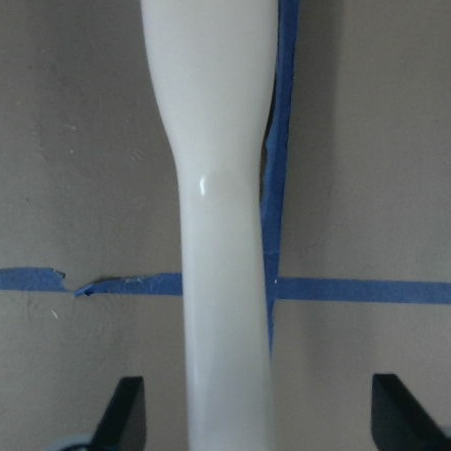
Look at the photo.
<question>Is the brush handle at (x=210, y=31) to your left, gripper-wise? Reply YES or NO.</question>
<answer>YES</answer>
